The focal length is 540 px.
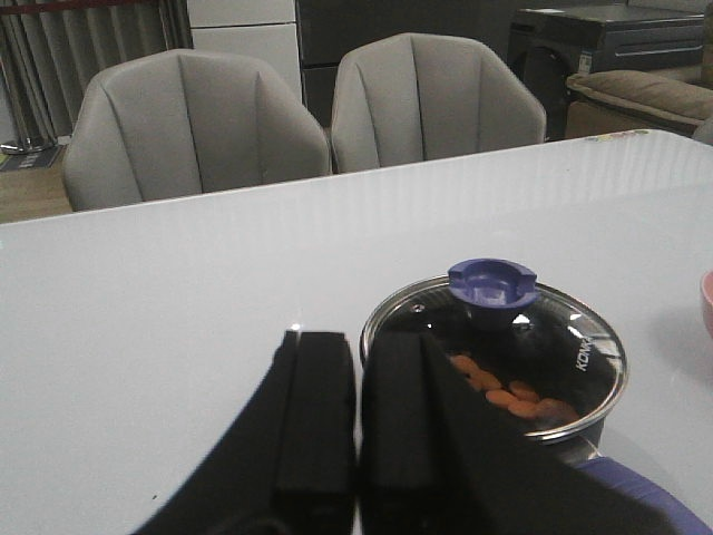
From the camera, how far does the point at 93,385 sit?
1.589ft

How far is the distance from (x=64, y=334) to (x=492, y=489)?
1.895 ft

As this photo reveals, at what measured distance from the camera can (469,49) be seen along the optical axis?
4.019 ft

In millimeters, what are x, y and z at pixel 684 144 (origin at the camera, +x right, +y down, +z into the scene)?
(589, -177, 992)

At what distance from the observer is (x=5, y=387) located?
48.6 cm

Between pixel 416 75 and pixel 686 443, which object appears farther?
pixel 416 75

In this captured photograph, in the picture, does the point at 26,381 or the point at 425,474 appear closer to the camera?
the point at 425,474

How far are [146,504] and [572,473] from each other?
1.245 feet

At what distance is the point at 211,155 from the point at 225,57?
7.89 inches

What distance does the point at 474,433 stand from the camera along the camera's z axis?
0.261 feet

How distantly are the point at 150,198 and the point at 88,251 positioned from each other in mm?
391

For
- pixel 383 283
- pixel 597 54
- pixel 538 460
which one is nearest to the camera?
pixel 538 460

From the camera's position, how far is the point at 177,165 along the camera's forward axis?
3.619 feet

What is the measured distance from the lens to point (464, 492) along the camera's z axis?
0.231 feet

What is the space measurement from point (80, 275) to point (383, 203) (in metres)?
0.411

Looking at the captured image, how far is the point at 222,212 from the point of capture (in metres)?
0.804

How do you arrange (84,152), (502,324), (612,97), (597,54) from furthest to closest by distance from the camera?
(597,54)
(612,97)
(84,152)
(502,324)

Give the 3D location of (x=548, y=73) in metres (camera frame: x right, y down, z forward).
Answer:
(0.723, -0.642, 2.081)

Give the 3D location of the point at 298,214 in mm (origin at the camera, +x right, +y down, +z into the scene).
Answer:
(-86, -41, 786)

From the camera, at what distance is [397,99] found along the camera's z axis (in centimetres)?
120.9

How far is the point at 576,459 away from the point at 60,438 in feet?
1.235

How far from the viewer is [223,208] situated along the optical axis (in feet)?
2.663

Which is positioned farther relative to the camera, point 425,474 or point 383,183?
point 383,183
